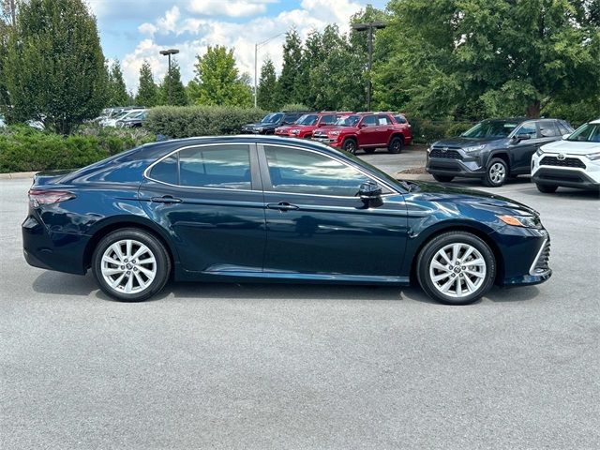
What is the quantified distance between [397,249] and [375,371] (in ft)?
5.49

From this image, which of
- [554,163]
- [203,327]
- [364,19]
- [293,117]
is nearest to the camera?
[203,327]

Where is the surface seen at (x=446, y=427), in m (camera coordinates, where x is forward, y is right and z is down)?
(3.57, 0.83, 1.14)

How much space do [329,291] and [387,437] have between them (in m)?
2.86

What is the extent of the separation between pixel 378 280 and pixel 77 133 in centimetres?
1757

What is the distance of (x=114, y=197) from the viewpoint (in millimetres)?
5766

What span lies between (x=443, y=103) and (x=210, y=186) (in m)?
15.0

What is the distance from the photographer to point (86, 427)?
3.52 m

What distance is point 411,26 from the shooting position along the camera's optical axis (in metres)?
20.5

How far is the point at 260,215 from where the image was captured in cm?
571

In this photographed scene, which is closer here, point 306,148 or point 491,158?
point 306,148

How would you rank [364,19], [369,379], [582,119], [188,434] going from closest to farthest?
[188,434] < [369,379] < [582,119] < [364,19]

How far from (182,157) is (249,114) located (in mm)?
28436

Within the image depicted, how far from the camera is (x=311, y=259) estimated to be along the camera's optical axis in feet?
18.9

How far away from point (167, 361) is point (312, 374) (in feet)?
3.41

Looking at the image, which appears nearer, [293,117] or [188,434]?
[188,434]

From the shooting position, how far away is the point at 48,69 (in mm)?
19672

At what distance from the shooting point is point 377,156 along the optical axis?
88.3 feet

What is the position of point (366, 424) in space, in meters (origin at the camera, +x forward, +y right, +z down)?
(3.60, 0.38, 1.14)

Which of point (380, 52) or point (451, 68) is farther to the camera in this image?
point (380, 52)

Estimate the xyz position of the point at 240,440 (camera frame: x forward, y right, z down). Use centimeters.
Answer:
(342, -32, 117)

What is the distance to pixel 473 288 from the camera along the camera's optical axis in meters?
5.83

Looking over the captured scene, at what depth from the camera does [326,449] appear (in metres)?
3.32
